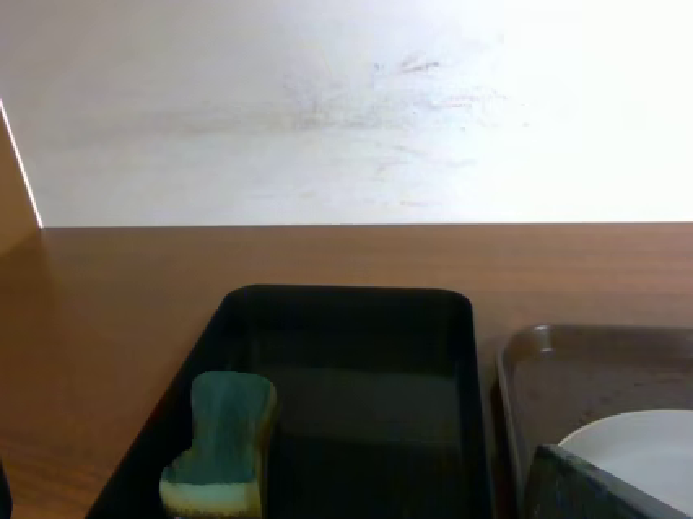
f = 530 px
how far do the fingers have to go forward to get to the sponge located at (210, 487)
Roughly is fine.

approximately 13cm

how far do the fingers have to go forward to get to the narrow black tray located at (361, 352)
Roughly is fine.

approximately 27cm

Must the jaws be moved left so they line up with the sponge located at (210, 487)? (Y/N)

Y

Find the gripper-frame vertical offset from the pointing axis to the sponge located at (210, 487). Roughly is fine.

down by 14cm

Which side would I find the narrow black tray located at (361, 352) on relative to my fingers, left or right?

right

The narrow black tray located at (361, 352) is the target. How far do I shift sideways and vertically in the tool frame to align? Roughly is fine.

right by 7cm and down by 15cm

